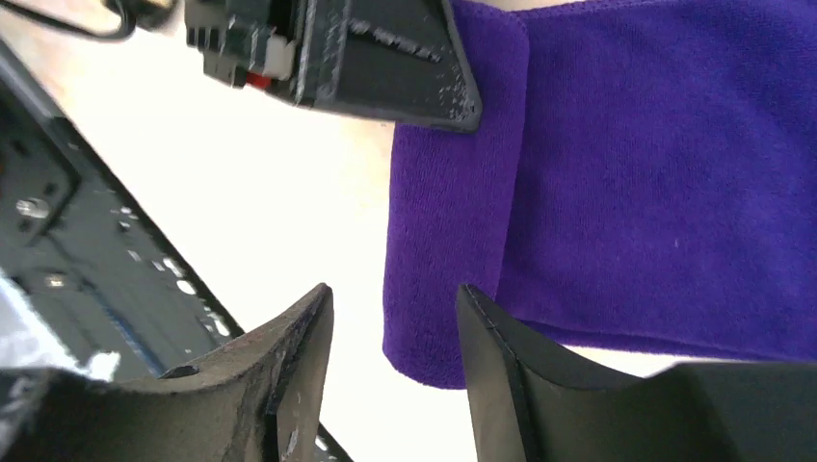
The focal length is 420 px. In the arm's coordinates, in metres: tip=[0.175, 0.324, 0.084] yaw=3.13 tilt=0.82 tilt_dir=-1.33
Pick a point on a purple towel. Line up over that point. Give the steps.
Purple towel: at (619, 207)
Where the gripper would land: (416, 276)
Offset right in the picture: about 0.084 m
Offset up in the picture: about 0.030 m
Picture right, in the arm's axes = (cos(yaw), sin(yaw)) = (cos(3.13), sin(3.13)) = (-1.000, 0.012)
Picture up, in the arm's axes = (-sin(yaw), cos(yaw)) = (-0.012, -1.000)
Move = offset right * picture right + offset up * picture up = 0.084 * (-1.000, 0.012) + 0.030 * (-0.012, -1.000) = (-0.084, -0.029) m
New position = tip + move = (0.175, 0.324) + (-0.084, -0.029) = (0.091, 0.295) m
Distance to move = sqrt((-0.084)^2 + (-0.029)^2) = 0.089 m
Lined up to begin with (within 0.02 m)? 0.089 >= 0.02, so no
